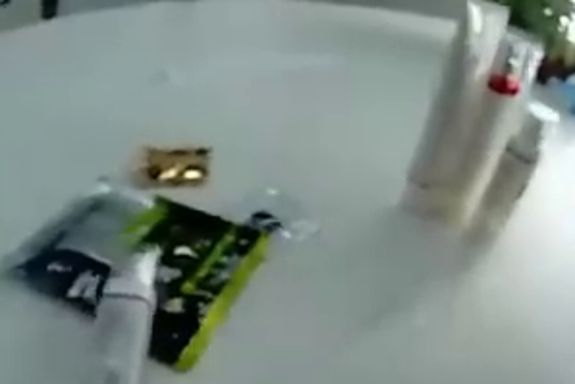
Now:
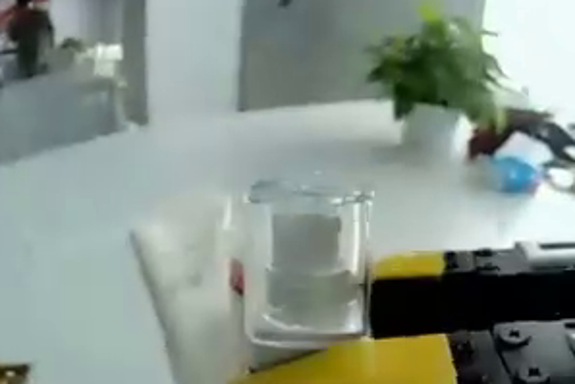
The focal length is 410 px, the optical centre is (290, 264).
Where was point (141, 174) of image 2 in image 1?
[253, 29]
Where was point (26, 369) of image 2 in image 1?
[204, 152]
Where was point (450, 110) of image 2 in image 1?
[532, 34]
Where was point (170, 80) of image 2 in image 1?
out of view
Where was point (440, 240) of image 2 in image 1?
hidden
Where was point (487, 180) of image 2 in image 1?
[557, 99]
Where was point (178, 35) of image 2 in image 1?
out of view
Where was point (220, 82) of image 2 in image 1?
out of view
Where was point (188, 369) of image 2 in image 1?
[446, 135]
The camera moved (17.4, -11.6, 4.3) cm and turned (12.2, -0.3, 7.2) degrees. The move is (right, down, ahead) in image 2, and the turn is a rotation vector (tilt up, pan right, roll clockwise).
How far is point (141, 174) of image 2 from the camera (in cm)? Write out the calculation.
Same point in image 1: (253, 29)
Lens distortion: too large to triangulate
Estimated depth: about 75.4 cm
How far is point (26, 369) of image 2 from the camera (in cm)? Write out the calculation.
Same point in image 1: (204, 152)
Lens distortion: too large to triangulate
Estimated depth: about 33.0 cm
